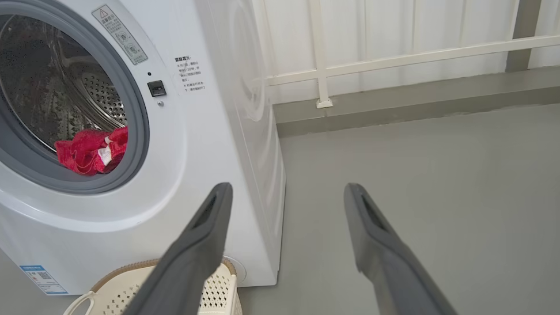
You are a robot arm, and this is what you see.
Q: Where along the depth axis is the cream basket at column 101, row 307, counting from the camera? Use a full sentence.
A: The camera sees the cream basket at column 101, row 307 at a depth of 519 mm.
Q: So how much further back is the spot at pixel column 494, row 67 than the spot at pixel column 463, row 163, then? Use a full sentence.
A: In this image, the spot at pixel column 494, row 67 is behind the spot at pixel column 463, row 163 by roughly 424 mm.
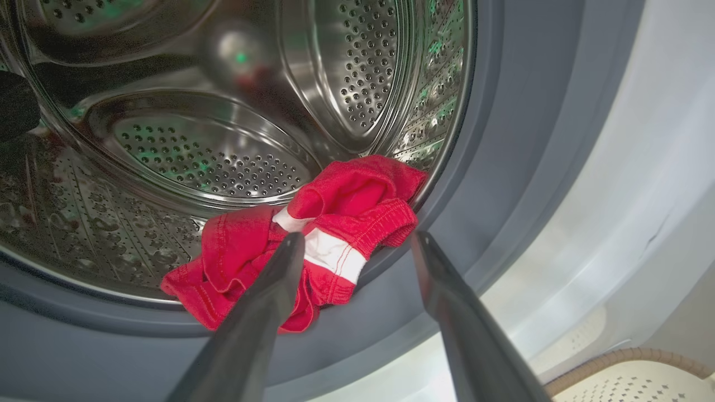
Q: Where along the depth axis is the spot at pixel column 619, row 361, counting from the camera? Use a full sentence.
A: The camera sees the spot at pixel column 619, row 361 at a depth of 251 mm.
